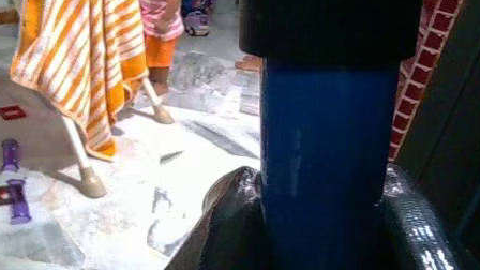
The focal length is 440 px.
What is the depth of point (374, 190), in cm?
6.7
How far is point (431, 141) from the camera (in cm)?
51.5
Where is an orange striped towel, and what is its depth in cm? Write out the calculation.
Position in the image: (76, 18)
Opposite edges: (21, 16), (142, 40)
Size in pixels = √((142 − 21)² + (40 − 16)²) = 123 px
Physical size ≈ 33.5 cm
Distance from the camera = focal length × physical size ÷ size in pixels = 440 × 33.5 ÷ 123 = 119.8 cm
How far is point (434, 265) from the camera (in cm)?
6.0
